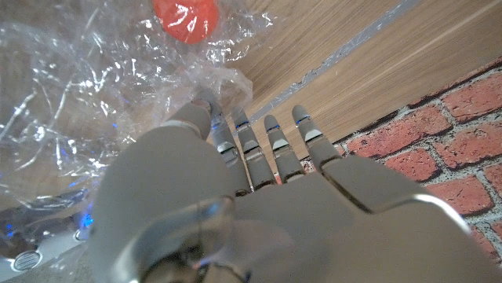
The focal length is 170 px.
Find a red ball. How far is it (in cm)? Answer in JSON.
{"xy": [186, 16], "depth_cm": 14.0}
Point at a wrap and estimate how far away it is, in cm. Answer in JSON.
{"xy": [87, 103], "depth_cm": 18.4}
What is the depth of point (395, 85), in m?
0.309
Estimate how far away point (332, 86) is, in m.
0.273
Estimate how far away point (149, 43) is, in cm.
14.9
